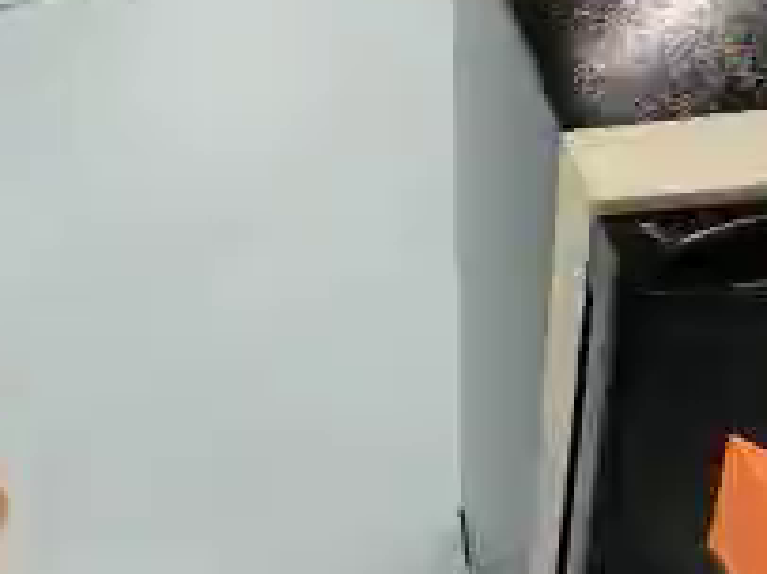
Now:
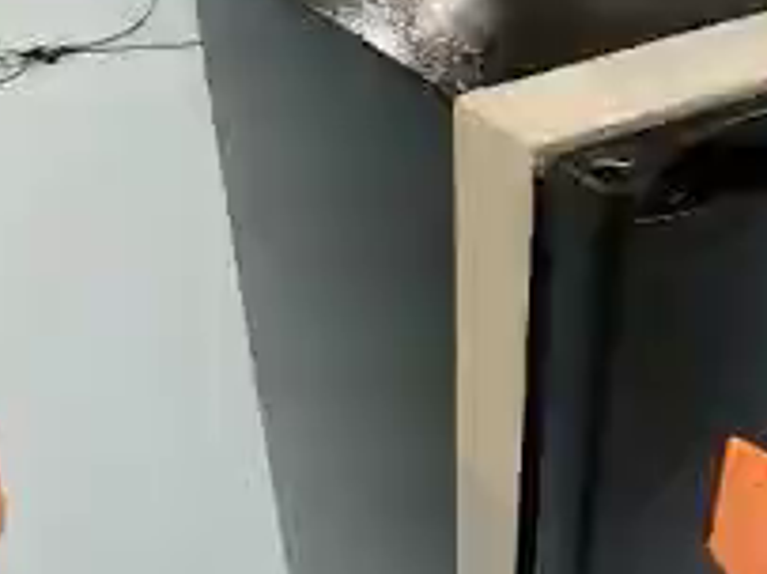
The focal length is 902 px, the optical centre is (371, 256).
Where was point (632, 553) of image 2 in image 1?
[650, 545]
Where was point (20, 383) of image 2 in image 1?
[299, 221]
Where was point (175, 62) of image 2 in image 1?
out of view
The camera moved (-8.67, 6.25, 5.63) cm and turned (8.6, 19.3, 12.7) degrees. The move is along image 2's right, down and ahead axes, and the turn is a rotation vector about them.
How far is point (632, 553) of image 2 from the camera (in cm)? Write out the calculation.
In image 1: (650, 545)
Lens distortion: small
Without the rotation = (650, 545) rotated by (-8.6, -19.3, -12.7) degrees = (417, 645)
Shift in x = 417 - 632 = -215 px
Pixels from centre = 417 - 371 = 46 px
Depth = (focal length · move right - pixels from centre · move ahead) / shift = (902 · (-8.67) - 46 · 5.63) / (-215) = (-7820.34 - 258.98) / (-215) = -8079.32 / (-215) = 37.6 cm
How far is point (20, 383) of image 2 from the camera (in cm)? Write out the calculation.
In image 1: (299, 221)
Lens distortion: small
Without the rotation = (299, 221) rotated by (-8.6, -19.3, -12.7) degrees = (-19, 415)
Shift in x = -19 - 20 = -39 px
Pixels from centre = -19 - 371 = -390 px
Depth = (focal length · move right - pixels from centre · move ahead) / shift = (902 · (-8.67) - (-390) · 5.63) / (-39) = (-7820.34 - (-2195.7)) / (-39) = -5624.64 / (-39) = 144.2 cm
